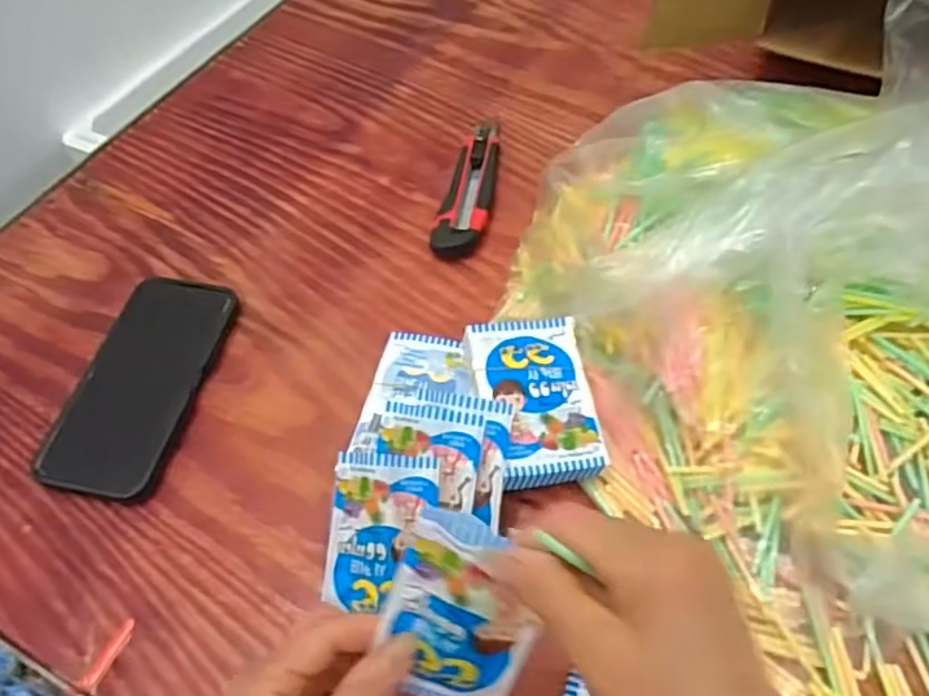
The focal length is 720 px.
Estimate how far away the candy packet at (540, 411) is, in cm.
44.5
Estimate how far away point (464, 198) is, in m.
0.586
